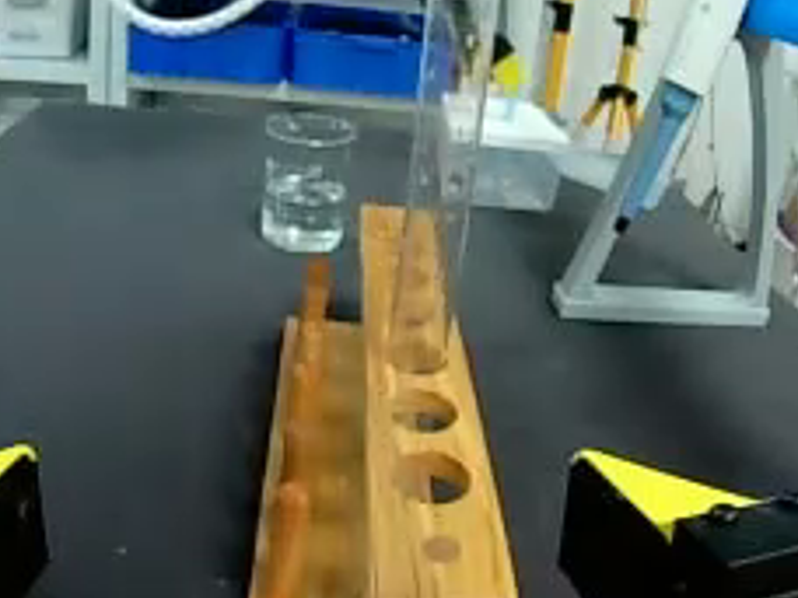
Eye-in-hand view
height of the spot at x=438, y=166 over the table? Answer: It's 6.1 in up.
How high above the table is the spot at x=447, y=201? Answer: It's 5.7 in up.
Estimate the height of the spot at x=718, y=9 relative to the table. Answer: Its height is 8.2 in.
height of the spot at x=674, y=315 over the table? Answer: Its height is 0.0 in.
